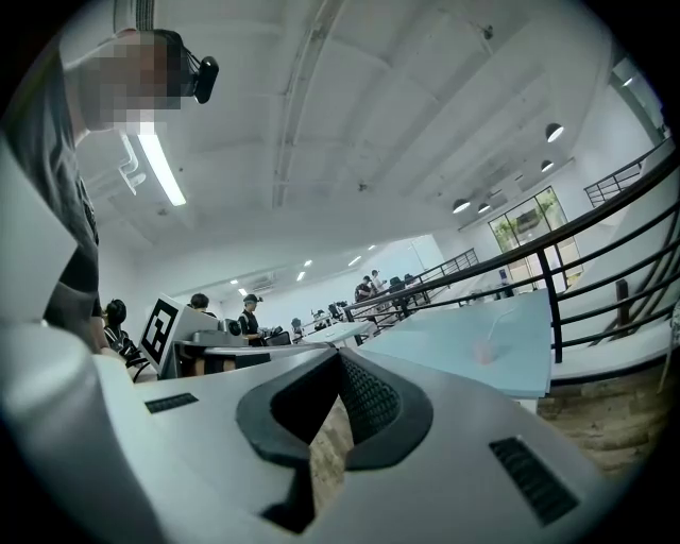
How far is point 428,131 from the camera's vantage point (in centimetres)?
260.7

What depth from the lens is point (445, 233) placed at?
549.7cm

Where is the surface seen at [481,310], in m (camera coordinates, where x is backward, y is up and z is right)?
(-0.867, -0.280, 0.979)

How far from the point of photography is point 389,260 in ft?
18.872

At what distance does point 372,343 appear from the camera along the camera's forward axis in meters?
1.196

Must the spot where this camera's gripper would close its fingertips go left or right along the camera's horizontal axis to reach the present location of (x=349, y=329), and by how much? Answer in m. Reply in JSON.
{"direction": "right", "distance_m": 0.150}

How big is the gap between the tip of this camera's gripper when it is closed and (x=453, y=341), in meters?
0.911

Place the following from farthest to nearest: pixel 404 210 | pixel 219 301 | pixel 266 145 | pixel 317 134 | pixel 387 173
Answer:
pixel 219 301 → pixel 404 210 → pixel 387 173 → pixel 317 134 → pixel 266 145

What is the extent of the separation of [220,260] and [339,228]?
2651 millimetres

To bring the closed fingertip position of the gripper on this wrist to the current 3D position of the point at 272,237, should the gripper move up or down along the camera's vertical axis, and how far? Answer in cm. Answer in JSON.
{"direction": "up", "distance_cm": 71.9}

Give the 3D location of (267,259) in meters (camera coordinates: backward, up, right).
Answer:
(-3.038, 0.203, -1.425)

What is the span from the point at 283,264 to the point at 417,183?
4.471 m

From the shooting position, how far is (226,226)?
2786 millimetres

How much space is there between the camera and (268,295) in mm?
5734

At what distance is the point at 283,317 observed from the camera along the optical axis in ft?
19.016

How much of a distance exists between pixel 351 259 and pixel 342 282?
967 mm

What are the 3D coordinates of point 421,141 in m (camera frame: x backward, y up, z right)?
(-2.885, 2.966, 1.906)

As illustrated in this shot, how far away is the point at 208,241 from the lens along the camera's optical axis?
8.601ft

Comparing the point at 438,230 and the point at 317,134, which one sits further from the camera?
the point at 438,230

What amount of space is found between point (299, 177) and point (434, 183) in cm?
427.5

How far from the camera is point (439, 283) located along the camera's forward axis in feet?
4.382

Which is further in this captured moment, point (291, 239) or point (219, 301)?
point (219, 301)

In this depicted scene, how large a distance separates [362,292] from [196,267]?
420.8cm

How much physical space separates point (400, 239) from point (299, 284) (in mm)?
3999

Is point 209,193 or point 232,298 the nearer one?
point 209,193

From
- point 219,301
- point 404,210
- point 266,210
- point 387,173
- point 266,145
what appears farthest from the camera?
point 219,301

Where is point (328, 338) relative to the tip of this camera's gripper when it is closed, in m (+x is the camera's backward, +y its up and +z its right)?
(-1.978, -0.880, -0.129)
